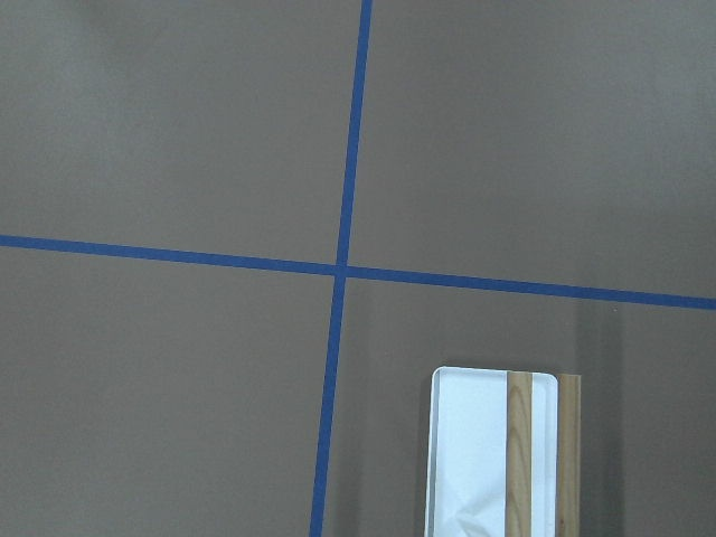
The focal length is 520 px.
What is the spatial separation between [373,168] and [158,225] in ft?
0.658

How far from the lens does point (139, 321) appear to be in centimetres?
45.2

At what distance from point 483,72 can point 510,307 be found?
225 millimetres

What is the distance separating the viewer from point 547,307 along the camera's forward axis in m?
0.458

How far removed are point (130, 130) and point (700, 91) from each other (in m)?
0.539

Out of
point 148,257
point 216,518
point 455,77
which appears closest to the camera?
point 216,518

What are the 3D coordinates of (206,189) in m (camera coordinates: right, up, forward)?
(-0.138, 0.075, 0.473)

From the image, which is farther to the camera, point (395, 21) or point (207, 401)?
point (395, 21)

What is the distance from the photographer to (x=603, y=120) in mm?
487

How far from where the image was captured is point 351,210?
471mm

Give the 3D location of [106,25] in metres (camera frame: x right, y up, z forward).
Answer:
(-0.243, 0.238, 0.501)

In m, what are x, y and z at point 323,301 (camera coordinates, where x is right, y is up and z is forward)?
(-0.030, -0.026, 0.457)

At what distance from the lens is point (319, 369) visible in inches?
17.58

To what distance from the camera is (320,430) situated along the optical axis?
43.8 centimetres

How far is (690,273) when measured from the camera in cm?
46.3

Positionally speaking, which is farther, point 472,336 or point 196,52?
point 196,52

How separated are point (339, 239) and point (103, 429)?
0.840ft

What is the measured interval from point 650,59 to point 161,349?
0.528 meters

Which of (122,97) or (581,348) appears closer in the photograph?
(581,348)

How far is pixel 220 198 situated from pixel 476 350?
0.264 meters

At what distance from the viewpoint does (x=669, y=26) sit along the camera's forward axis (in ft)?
1.656

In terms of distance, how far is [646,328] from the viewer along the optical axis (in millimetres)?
455

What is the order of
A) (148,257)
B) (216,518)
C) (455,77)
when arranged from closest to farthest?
(216,518)
(148,257)
(455,77)
